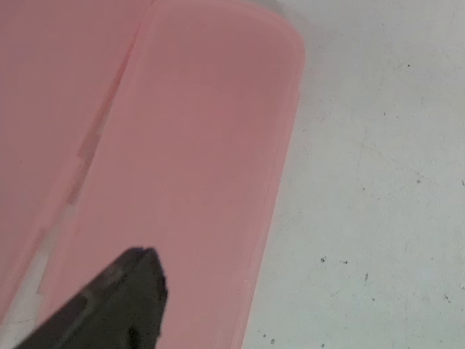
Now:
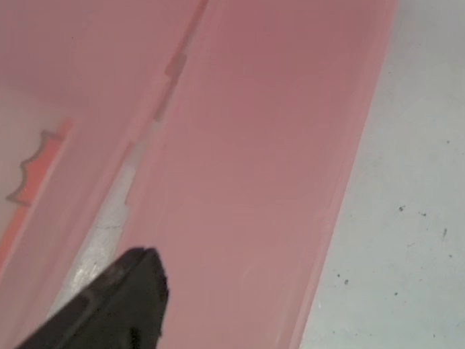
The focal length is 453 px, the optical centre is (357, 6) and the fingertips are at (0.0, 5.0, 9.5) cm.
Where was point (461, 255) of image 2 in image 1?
[383, 297]
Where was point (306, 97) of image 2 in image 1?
[221, 163]
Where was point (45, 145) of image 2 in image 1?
out of view
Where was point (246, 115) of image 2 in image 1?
[163, 187]
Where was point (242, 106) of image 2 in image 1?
[158, 179]
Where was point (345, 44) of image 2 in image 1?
[257, 108]
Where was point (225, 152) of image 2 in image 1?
[141, 227]
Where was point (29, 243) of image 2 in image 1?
out of view
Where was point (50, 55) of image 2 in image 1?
out of view
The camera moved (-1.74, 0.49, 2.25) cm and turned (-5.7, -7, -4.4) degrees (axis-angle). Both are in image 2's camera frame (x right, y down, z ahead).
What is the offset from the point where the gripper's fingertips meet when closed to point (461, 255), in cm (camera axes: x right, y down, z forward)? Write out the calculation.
Same point in image 1: (383, 297)
Lens distortion: small
With the camera's turn undone = (383, 297) rotated by (5.7, 7, 4.4) degrees = (416, 243)
Disparity in x = 416 - 461 = -45 px
Pixels from centre = 416 - 357 = 59 px
Depth = (focal length * move right - pixels from centre * move ahead) / disparity = (453 * (-1.74) - 59 * 2.25) / (-45) = (-788.22 - 132.75) / (-45) = -920.97 / (-45) = 20.5 cm
Right of the camera ~ 4.7 cm
Down from the camera ~ 10.5 cm
Offset = (right, down, depth) - fingertips = (4.7, 10.5, 20.5) - (0.0, 5.0, 9.5) = (4.7, 5.5, 11.0) cm
Between the fingers? no
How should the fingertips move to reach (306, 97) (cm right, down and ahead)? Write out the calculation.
Same point in image 1: (221, 163)
Lens distortion: small
With the camera's turn undone = (221, 163) rotated by (5.7, 7, 4.4) degrees = (273, 102)
Disparity in x = 273 - 306 = -33 px
Pixels from centre = 273 - 357 = -84 px
Depth = (focal length * move right - pixels from centre * move ahead) / disparity = (453 * (-1.74) - (-84) * 2.25) / (-33) = (-788.22 - (-189)) / (-33) = -599.22 / (-33) = 18.2 cm
Right of the camera ~ -2.1 cm
Down from the camera ~ 3.4 cm
Offset = (right, down, depth) - fingertips = (-2.1, 3.4, 18.2) - (0.0, 5.0, 9.5) = (-2.1, -1.6, 8.7) cm
Between the fingers? no
